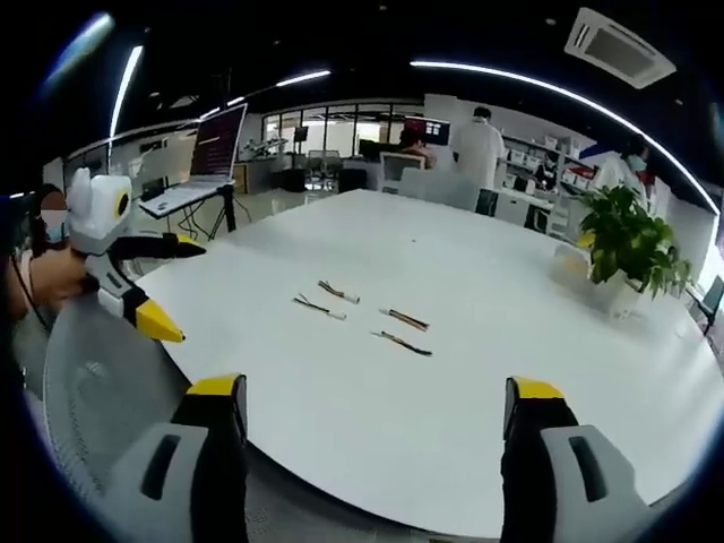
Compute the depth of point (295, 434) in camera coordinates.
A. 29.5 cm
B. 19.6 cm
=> B
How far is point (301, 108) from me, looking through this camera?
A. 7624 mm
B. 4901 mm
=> B
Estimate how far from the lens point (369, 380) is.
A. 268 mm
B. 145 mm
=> A
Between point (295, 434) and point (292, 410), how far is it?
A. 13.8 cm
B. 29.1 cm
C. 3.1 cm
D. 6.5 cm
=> C
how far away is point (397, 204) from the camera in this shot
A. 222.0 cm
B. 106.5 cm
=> B
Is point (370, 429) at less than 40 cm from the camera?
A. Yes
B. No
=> A
